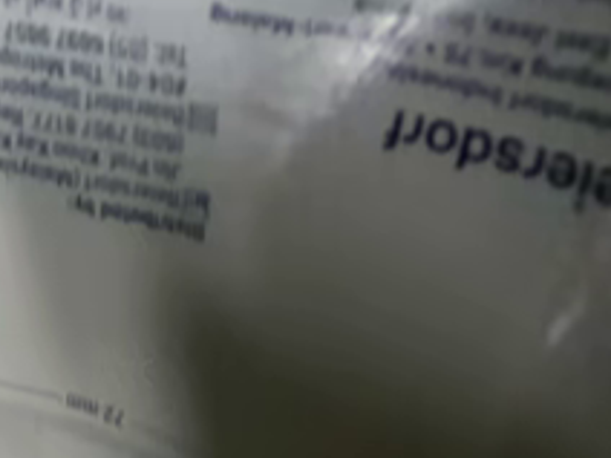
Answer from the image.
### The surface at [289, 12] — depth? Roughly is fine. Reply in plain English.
20 centimeters, roughly.

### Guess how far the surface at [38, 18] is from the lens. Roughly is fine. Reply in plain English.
The camera is 19 centimeters from the surface at [38, 18].

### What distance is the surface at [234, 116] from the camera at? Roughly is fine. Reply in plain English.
Estimated at 20 centimeters.

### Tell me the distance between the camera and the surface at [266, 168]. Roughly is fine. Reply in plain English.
That's 21 centimeters.

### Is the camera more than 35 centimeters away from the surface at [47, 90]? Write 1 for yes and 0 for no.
0

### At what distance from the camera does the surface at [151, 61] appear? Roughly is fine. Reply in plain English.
The surface at [151, 61] sits about 20 centimeters away.

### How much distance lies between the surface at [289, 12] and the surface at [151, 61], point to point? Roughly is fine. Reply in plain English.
It's about 3 centimeters.

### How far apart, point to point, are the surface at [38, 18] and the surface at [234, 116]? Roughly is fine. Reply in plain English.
Around 5 centimeters.

